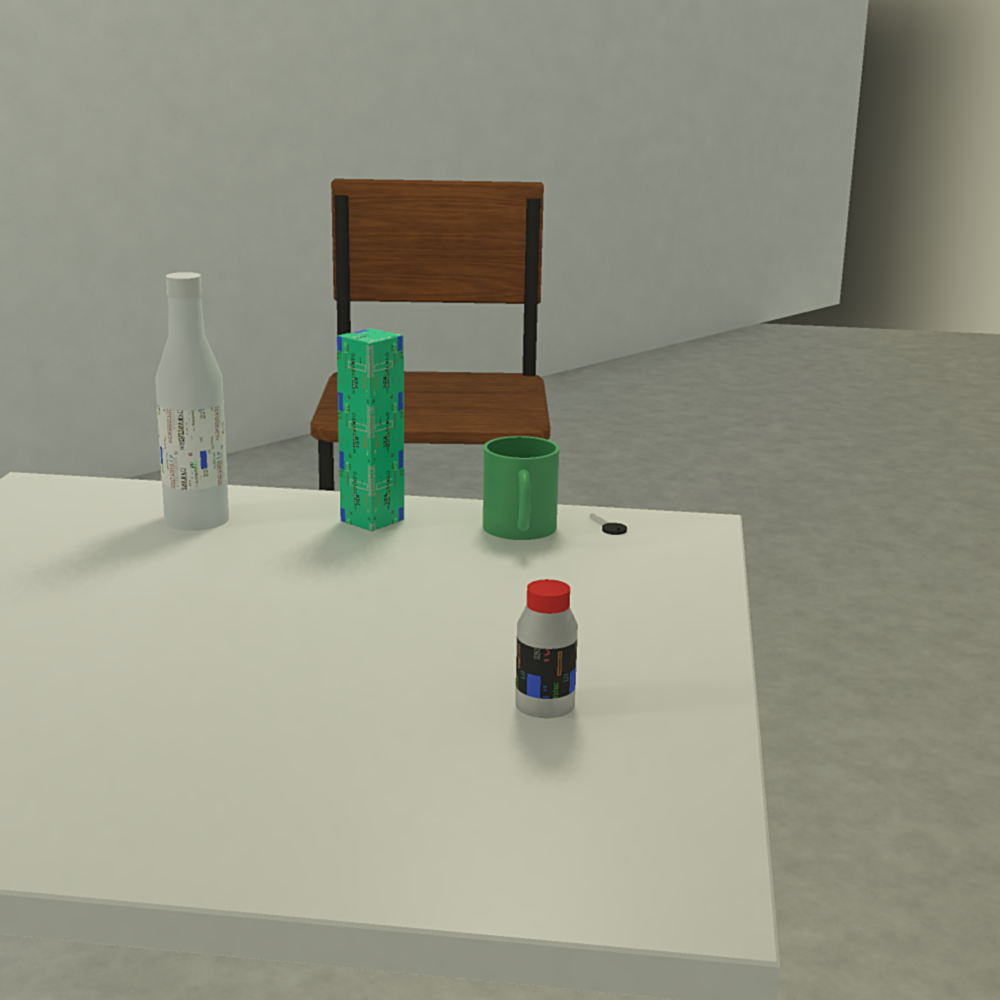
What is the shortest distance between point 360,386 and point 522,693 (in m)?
0.405

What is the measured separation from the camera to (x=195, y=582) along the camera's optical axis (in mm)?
1225

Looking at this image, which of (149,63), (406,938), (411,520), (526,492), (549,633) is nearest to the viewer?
(406,938)

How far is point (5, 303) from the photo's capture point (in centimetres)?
340.0

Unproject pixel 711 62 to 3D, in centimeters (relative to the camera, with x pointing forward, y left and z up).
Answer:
(505.3, -73.5, 152.1)

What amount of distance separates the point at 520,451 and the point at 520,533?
8.8 centimetres

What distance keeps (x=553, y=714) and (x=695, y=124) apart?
4.369 meters

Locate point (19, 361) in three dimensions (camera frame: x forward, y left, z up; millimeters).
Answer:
(3461, 1144, 330)

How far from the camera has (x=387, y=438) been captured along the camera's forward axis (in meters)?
1.333

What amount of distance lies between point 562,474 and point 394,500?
250.5 cm

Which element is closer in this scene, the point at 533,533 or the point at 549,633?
the point at 549,633

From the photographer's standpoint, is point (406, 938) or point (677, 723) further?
point (677, 723)

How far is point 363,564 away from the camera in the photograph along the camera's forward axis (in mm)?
1270

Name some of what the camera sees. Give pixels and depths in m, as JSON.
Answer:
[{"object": "box", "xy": [371, 428], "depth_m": 1.313}, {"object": "key", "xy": [609, 526], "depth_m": 1.360}]

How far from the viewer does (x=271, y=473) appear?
3815mm

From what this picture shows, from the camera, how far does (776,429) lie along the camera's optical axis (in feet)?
14.054

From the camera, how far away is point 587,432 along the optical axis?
13.846 ft

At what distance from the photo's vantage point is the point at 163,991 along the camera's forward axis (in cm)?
184.9
